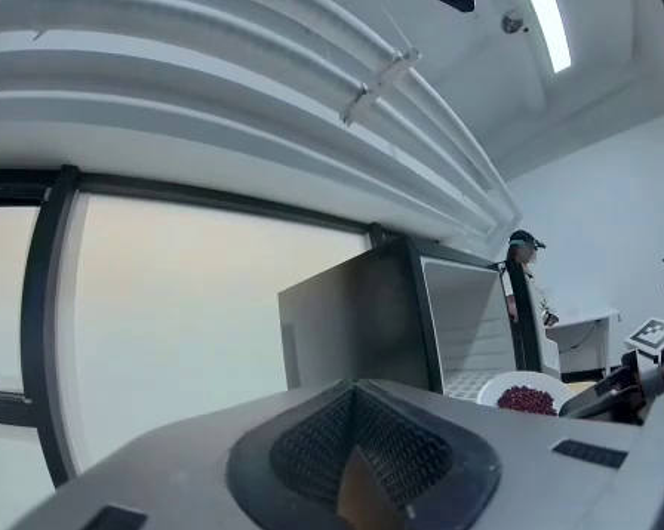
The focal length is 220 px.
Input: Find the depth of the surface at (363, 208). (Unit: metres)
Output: around 1.307 metres
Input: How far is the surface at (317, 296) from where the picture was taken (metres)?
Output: around 0.355 metres
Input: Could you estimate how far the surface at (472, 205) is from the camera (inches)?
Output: around 70.2 inches
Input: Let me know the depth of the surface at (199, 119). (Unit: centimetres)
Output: around 70.6 centimetres
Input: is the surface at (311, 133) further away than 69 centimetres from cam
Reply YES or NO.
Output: YES
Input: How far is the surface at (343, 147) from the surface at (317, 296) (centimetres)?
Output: around 100.3 centimetres
